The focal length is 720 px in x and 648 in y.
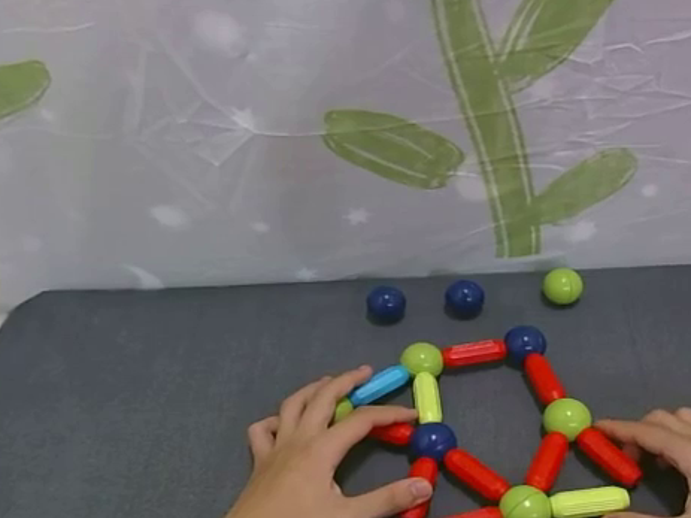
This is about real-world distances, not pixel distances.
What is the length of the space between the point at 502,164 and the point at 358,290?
0.639 feet

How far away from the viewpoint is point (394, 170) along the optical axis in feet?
1.913

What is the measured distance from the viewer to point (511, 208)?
2.056ft

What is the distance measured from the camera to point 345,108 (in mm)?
530

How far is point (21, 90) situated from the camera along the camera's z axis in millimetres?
560

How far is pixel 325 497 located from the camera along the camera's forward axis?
1.506ft

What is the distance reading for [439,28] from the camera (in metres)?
0.477

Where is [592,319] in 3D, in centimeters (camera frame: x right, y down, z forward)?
(21.7, 5.9, 61.4)

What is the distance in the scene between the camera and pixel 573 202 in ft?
2.014

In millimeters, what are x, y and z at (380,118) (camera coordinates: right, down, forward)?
(27, -114, 539)

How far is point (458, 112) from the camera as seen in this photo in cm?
53.8

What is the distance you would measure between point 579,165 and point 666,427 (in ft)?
0.794

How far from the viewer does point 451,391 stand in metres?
0.582

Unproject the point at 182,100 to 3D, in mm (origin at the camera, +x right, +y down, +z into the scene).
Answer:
(-113, -124, 541)
